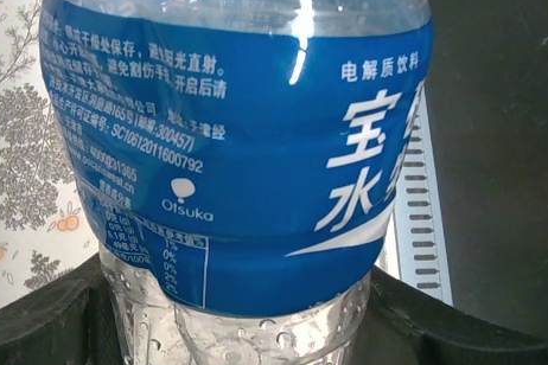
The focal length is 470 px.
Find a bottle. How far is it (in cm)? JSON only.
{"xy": [237, 46], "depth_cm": 5.2}
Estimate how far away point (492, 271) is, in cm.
37.0
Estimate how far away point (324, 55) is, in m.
0.053
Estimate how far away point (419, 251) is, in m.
0.370
